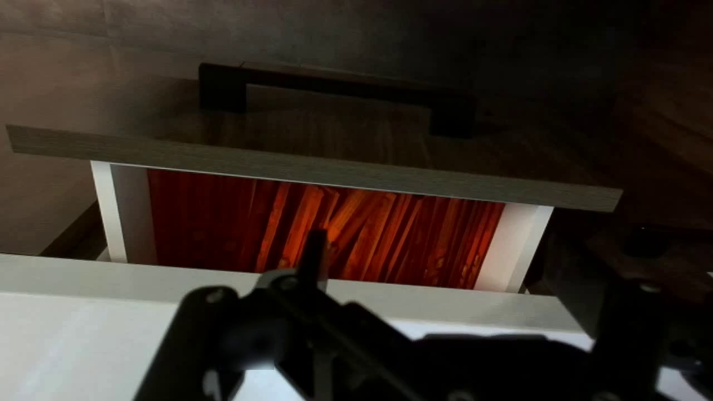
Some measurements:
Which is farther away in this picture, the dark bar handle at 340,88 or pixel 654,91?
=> pixel 654,91
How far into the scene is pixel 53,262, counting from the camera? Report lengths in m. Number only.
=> 0.295
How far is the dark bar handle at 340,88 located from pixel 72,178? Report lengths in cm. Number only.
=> 29.7
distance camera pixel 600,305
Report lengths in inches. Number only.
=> 4.9
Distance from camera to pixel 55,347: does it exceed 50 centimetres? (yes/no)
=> no
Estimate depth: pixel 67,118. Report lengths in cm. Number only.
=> 27.7
